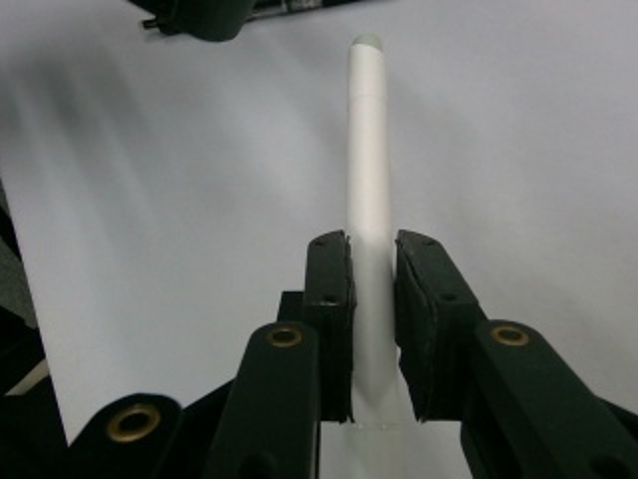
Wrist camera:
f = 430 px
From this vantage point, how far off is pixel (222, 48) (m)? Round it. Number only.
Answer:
0.22
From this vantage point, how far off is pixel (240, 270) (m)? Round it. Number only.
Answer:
0.17
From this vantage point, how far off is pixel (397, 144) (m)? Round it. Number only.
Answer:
0.18
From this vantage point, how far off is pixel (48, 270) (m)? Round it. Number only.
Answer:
0.18
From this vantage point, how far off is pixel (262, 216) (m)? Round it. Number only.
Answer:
0.18
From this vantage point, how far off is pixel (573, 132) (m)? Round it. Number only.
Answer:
0.17
